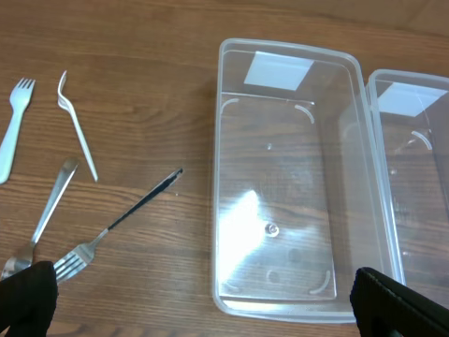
<question>If the photo were mistakenly rotated 180 degrees and then flipped left-to-right, which side of centre would the thin white plastic fork at (65, 103) be on, right or left?</question>
<answer>Left</answer>
<question>Turn this photo upside down. Is the thin white plastic fork at (65, 103) then to the right or left of the gripper?</question>
<answer>Right</answer>
